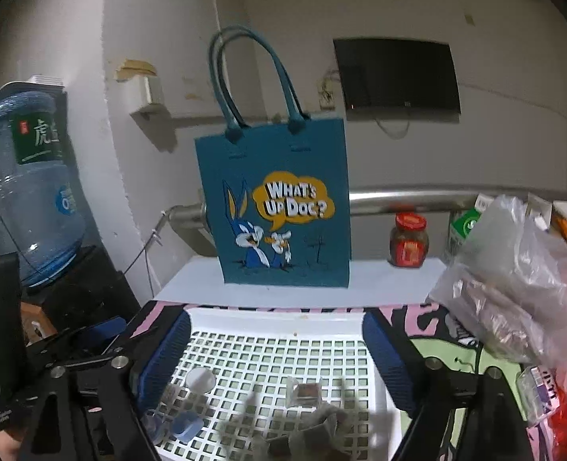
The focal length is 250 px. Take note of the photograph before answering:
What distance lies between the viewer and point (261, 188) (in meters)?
0.424

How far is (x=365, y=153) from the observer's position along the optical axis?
55.92 inches

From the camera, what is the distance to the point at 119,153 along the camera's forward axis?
1.333 feet

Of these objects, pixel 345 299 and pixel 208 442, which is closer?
pixel 208 442

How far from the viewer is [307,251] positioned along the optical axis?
44.2 cm

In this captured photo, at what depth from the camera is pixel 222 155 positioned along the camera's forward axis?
0.406 m

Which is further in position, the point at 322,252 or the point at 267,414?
the point at 322,252

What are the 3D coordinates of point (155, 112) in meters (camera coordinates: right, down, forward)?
(-0.317, -0.302, 0.505)

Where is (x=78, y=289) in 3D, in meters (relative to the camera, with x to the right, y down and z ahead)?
(-0.420, 0.115, 0.358)

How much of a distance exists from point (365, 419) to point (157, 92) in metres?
0.690

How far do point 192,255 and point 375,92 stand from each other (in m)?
1.307

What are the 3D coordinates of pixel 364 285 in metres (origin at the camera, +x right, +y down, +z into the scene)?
(0.151, 0.100, 0.429)

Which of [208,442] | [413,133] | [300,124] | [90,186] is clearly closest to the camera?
[208,442]

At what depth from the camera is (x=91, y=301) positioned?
0.388 m

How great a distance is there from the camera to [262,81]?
1356 millimetres

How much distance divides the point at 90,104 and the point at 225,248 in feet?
1.496

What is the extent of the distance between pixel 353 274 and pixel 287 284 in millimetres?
134

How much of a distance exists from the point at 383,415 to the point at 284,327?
184 millimetres

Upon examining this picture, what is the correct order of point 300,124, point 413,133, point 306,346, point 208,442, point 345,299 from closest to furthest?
1. point 208,442
2. point 306,346
3. point 300,124
4. point 345,299
5. point 413,133

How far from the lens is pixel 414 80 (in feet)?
3.584

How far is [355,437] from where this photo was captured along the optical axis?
172mm

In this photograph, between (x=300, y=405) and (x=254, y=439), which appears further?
(x=300, y=405)

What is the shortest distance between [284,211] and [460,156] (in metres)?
1.519
